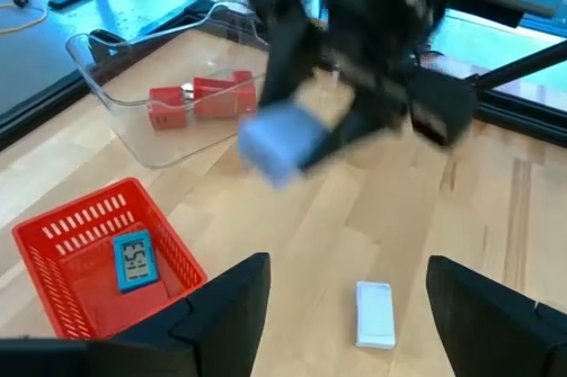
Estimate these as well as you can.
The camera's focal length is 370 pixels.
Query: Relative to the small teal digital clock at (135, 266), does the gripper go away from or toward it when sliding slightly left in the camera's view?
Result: toward
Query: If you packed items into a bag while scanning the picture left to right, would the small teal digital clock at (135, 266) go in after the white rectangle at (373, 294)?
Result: no
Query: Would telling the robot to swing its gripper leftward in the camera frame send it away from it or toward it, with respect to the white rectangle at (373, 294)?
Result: away from it
